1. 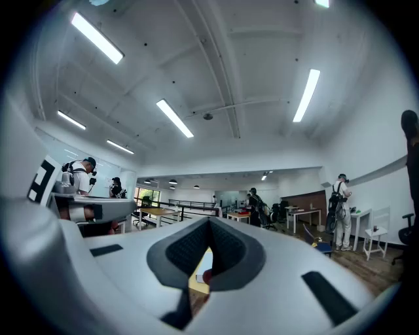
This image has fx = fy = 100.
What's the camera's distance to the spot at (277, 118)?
2.40 m.
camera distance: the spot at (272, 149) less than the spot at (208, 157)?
Yep.
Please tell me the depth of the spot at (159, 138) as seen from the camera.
4.16 m.
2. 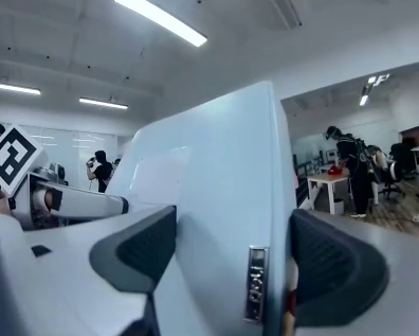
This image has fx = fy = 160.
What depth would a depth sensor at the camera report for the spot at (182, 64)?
3.43 m.
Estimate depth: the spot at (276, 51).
2.15 m.
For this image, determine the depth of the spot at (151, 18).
1.26 m.
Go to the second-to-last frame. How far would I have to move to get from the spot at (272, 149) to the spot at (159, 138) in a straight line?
4.61 m.
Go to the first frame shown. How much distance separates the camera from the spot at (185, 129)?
2.28 m.
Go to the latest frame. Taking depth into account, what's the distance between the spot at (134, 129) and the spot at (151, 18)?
4.48 m.
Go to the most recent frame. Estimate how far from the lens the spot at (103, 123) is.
4.62 m.
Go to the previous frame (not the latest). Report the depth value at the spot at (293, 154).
2.53 m.
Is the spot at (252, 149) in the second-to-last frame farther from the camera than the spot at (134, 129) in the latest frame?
Nope.
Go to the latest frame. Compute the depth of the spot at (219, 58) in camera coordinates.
3.06 m.
